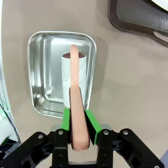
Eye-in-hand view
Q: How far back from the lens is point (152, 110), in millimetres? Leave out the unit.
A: 311
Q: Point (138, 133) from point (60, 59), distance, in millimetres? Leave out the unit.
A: 313
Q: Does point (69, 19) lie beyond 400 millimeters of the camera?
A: No
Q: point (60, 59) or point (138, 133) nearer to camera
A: point (60, 59)
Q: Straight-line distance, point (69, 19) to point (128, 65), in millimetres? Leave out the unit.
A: 161
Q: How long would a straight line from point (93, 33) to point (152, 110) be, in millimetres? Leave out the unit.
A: 253
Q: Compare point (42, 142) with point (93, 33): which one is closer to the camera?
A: point (42, 142)
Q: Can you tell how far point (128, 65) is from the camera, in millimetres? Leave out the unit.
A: 268
